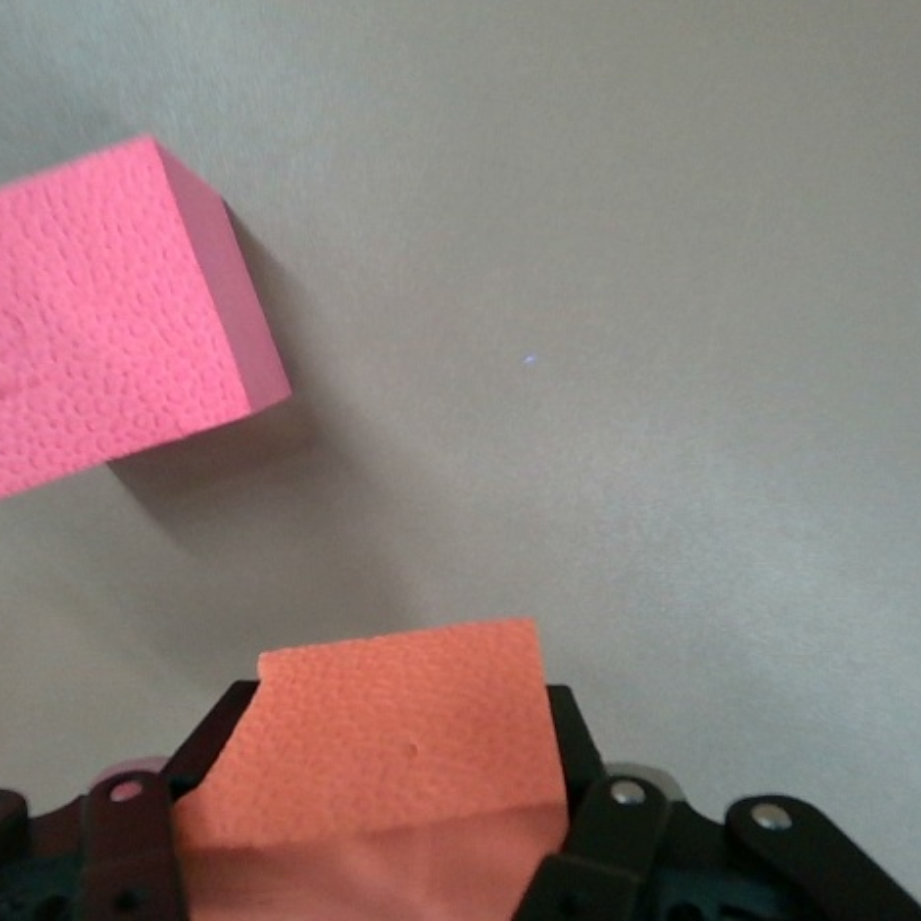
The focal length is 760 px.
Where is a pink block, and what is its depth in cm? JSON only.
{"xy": [81, 302], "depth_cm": 15.6}
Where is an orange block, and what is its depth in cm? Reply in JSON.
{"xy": [387, 782], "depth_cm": 11.0}
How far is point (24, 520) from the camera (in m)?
0.22
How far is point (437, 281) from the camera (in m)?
0.22
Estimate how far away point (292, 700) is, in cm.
12.7
